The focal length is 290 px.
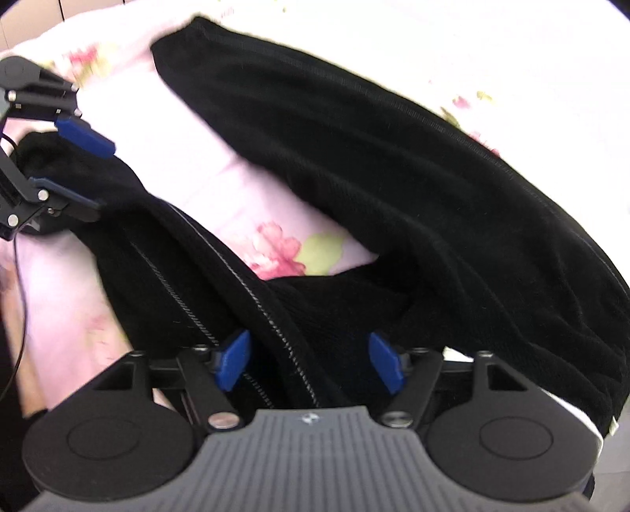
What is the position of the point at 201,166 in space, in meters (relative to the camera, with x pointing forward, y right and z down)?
(0.281, -0.113, -0.103)

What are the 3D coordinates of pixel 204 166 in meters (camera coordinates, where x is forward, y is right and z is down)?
(0.282, -0.110, -0.102)

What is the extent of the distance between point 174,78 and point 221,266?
0.365m

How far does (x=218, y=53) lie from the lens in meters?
0.361

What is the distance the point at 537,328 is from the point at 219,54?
54.5 centimetres

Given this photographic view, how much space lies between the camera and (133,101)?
0.326 meters

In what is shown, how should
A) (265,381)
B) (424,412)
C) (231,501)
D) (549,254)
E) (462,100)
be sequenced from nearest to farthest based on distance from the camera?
(231,501)
(424,412)
(265,381)
(549,254)
(462,100)

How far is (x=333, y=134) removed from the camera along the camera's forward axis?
0.960 ft

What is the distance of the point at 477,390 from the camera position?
0.208 feet

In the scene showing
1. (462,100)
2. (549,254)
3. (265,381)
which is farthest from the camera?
(462,100)

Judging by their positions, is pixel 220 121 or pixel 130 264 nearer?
pixel 130 264

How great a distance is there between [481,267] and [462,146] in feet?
0.482

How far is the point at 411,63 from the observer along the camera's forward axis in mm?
404

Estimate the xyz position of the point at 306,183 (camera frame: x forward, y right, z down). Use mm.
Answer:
(259, -3, -73)

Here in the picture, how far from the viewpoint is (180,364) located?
0.083 metres

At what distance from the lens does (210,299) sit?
0.572 feet

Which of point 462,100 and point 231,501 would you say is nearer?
point 231,501

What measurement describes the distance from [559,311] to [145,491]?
1.083ft

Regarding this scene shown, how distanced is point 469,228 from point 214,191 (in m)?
0.252

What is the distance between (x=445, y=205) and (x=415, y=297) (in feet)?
0.394

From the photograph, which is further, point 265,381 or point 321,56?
point 321,56

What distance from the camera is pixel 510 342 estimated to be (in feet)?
0.598

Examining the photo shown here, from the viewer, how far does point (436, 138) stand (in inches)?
11.50
